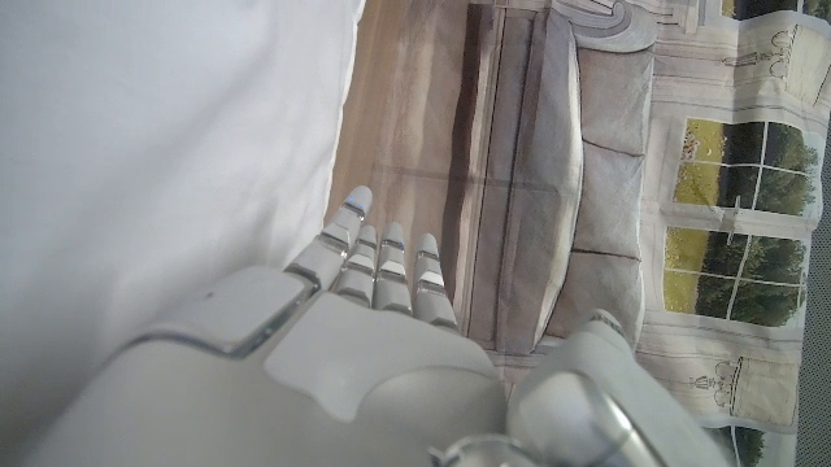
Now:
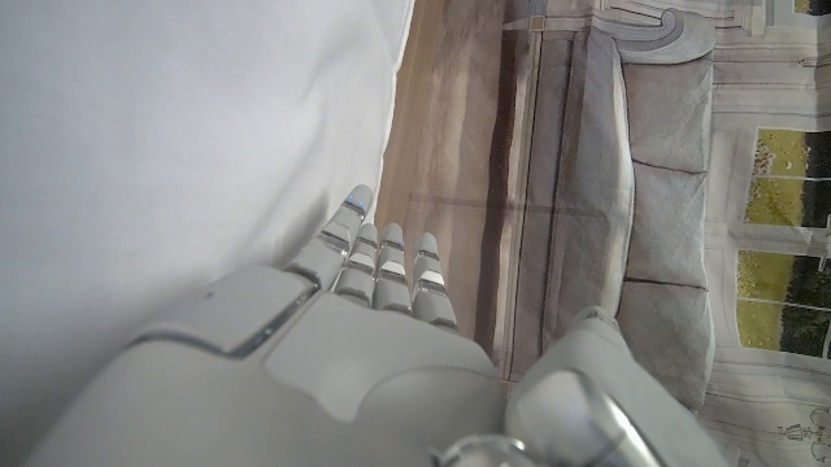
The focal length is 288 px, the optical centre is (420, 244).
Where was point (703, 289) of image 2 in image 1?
[636, 260]
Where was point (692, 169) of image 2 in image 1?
[633, 152]
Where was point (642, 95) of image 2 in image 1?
[593, 79]
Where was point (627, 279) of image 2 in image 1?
[574, 250]
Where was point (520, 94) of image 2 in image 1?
[483, 68]
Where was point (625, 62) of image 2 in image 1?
[579, 47]
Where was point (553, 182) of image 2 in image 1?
[512, 157]
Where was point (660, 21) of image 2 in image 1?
[611, 11]
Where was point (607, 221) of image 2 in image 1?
[558, 195]
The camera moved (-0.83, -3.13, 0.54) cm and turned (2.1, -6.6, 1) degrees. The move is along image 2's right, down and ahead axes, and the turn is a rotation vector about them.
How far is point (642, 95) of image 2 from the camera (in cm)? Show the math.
Match in image 1: (593, 79)
Lens distortion: small, but non-square pixels can throw off triangulation
Depth ≈ 50.9 cm
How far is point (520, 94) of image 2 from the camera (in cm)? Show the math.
Match in image 1: (483, 68)
Lens distortion: small, but non-square pixels can throw off triangulation
Depth ≈ 52.4 cm
